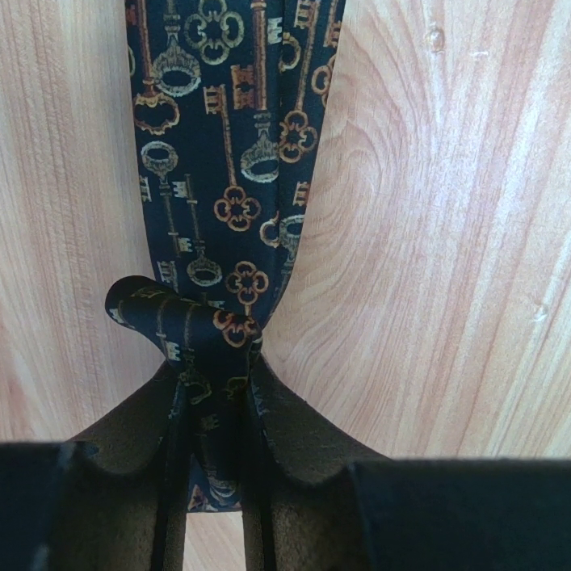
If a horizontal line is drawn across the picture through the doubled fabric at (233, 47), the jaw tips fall below it.
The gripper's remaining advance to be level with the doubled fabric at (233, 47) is 2.0 centimeters.
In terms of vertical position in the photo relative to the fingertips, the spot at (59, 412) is further down.
